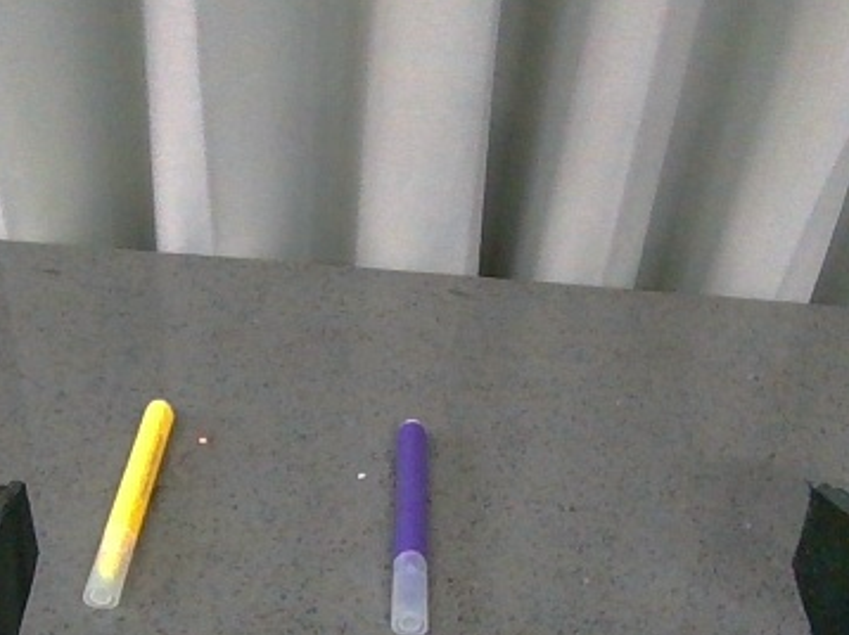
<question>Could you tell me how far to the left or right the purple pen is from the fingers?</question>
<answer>Right: 3.7 centimetres.</answer>
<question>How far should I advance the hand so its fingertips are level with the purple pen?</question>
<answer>29.1 centimetres.</answer>
